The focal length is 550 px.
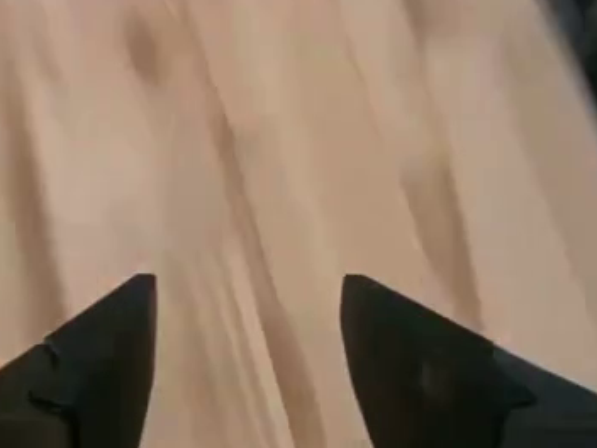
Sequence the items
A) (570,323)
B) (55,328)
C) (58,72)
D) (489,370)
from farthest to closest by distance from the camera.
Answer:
(570,323), (58,72), (55,328), (489,370)

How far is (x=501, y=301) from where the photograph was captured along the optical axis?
321mm

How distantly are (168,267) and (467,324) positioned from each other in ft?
0.530

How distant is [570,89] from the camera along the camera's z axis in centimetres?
37.7

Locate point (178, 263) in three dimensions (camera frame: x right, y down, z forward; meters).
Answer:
(-0.060, 0.020, 0.270)

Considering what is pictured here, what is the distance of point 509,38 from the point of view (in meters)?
0.372

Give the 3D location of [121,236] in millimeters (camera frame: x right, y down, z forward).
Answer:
(-88, 6, 264)

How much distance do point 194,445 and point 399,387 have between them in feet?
0.638

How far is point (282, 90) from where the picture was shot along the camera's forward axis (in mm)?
312

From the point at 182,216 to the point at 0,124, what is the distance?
0.104 meters

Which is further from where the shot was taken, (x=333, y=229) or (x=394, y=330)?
(x=333, y=229)

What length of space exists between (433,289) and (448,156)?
7.9 centimetres

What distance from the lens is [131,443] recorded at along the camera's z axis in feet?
0.271

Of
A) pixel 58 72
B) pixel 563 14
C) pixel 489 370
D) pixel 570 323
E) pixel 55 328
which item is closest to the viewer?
pixel 489 370

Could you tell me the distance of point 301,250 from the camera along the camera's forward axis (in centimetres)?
29.2

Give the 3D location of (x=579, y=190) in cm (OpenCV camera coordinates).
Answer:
(16.5, -2.0, 35.7)

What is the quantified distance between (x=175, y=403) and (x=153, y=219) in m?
0.089

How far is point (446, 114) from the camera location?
342 millimetres

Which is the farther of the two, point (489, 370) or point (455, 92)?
point (455, 92)

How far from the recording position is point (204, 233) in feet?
0.911

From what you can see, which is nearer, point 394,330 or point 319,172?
point 394,330

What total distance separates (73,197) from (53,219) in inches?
0.59

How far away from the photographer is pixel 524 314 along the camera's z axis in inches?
12.75
